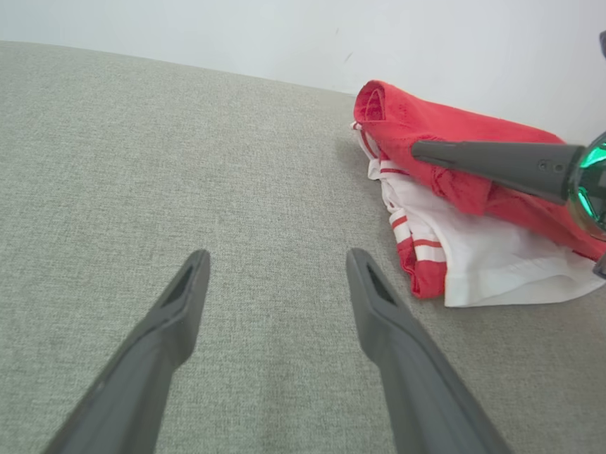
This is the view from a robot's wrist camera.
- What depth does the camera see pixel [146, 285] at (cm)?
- 16 cm
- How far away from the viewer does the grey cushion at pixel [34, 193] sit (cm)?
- 18 cm
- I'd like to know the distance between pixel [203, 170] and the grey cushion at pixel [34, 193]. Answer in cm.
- 10 cm
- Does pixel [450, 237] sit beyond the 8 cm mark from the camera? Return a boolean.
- true
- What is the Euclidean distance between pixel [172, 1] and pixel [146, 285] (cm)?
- 53 cm
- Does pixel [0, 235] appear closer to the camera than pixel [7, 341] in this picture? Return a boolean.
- false
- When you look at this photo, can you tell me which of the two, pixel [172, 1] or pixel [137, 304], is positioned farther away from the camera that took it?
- pixel [172, 1]
